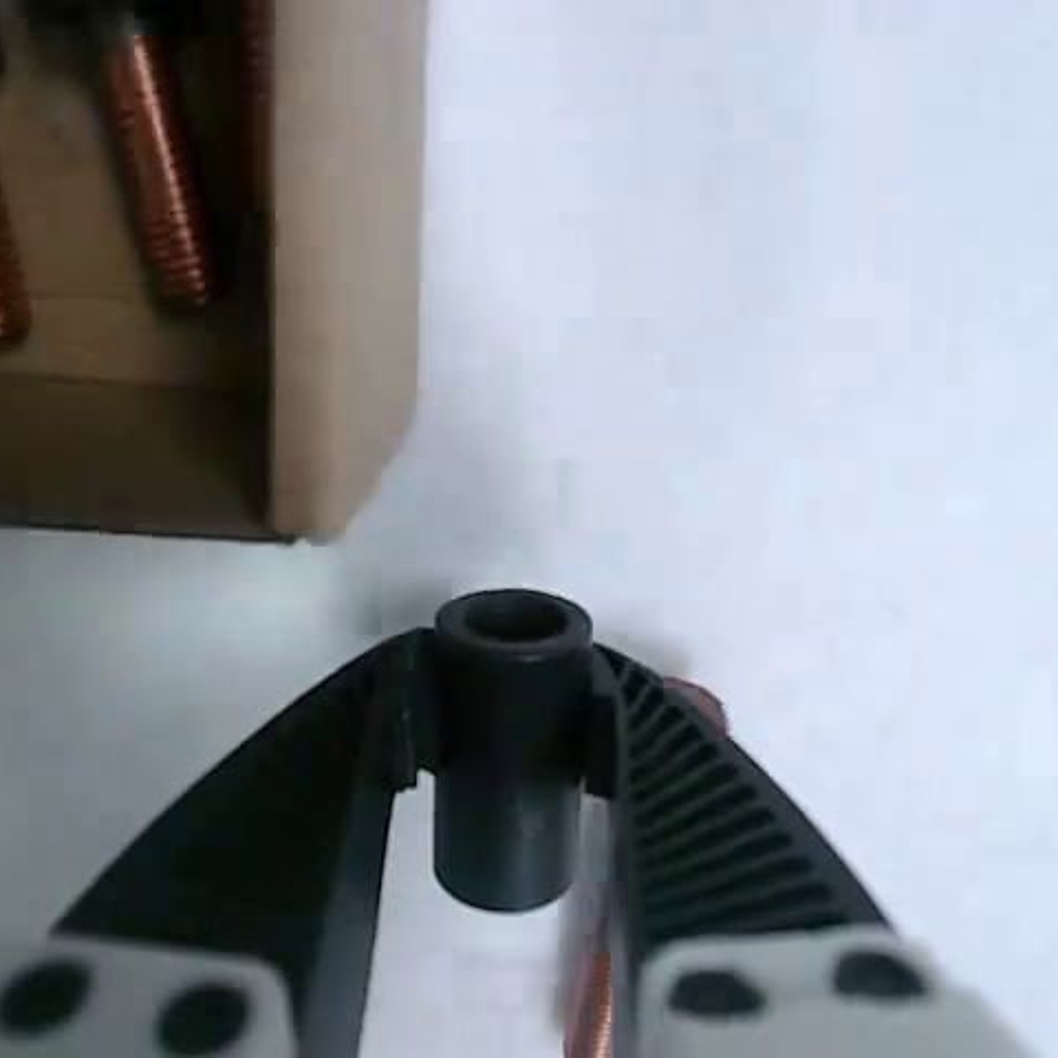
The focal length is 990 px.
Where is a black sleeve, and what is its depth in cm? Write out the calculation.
Pixel: (512, 748)
Edge pixels: (495, 911), (522, 588)
Span in pixels = sqrt((522 - 495)^2 + (911 - 588)^2) = 324 px
Physical span ≈ 4.2 cm
Depth = focal length * physical span / span in pixels = 990 * 4.2 / 324 = 12.8 cm
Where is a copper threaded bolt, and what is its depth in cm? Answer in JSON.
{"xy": [583, 1006], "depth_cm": 16.7}
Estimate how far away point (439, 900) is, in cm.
16.6
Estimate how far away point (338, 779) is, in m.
0.103
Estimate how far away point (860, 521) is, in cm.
13.9
